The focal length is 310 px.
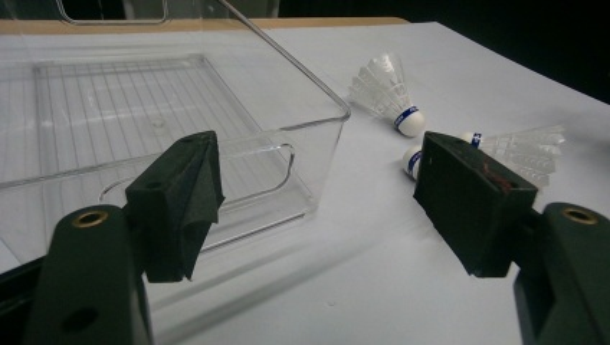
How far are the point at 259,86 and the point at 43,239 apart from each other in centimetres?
18.3

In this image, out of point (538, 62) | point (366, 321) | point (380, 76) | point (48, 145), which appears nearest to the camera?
point (366, 321)

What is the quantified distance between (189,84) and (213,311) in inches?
9.07

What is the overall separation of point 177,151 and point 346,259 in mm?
128

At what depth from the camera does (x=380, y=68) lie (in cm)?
29.4

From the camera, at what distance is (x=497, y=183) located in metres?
0.075

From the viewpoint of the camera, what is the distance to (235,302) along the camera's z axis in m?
0.154

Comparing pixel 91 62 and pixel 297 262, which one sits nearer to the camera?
pixel 297 262

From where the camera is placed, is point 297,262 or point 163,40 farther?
point 163,40

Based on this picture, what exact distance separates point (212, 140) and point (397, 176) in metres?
0.190

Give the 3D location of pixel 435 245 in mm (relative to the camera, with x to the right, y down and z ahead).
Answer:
(88, 49, 208)

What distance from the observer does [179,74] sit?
12.45 inches

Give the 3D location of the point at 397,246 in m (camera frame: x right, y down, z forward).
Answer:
(0.061, 0.048, 0.201)

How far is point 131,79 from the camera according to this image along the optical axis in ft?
0.961

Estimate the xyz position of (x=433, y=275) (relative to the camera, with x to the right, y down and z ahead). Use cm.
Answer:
(7.9, 6.3, 18.9)

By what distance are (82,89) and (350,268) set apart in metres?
0.267

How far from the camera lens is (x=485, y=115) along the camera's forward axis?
0.373 metres

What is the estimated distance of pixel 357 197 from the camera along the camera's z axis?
22.8cm

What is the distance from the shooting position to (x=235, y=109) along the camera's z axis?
286mm

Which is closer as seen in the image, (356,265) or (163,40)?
(356,265)

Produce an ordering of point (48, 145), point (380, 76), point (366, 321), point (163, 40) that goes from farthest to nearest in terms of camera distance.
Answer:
point (163, 40)
point (380, 76)
point (48, 145)
point (366, 321)

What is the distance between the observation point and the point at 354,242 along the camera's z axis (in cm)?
19.7

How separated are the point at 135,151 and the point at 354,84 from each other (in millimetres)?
203
